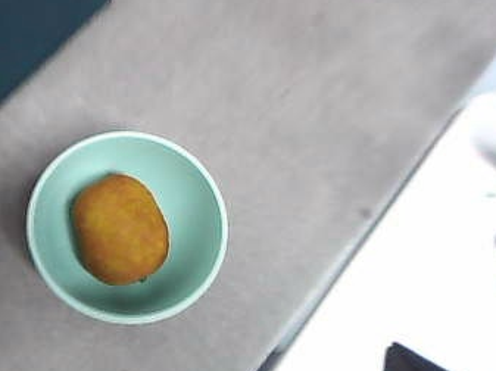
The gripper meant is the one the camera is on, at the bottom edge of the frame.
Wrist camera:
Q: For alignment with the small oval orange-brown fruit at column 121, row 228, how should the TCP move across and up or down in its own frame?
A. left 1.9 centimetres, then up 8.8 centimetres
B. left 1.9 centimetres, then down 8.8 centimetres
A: B. left 1.9 centimetres, then down 8.8 centimetres
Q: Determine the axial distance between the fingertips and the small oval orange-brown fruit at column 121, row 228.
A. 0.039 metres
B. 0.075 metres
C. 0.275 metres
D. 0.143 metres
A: C. 0.275 metres
